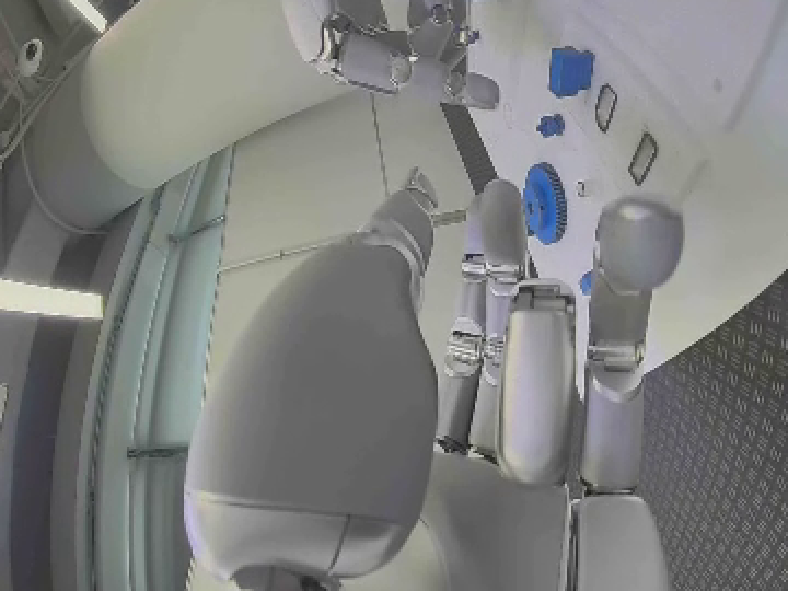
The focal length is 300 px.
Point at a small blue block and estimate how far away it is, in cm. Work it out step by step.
Location: (570, 68)
Edge pixels: (572, 49), (572, 95)
Size in pixels = 95 − 49 = 46 px
True size ≈ 2.2 cm
Distance from the camera = focal length × true size ÷ size in pixels = 300 × 2.2 ÷ 46 = 14.3 cm
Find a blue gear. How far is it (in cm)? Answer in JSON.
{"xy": [543, 191], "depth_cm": 21.7}
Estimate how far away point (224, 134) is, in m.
1.34
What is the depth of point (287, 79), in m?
1.15
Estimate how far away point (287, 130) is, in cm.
154.1
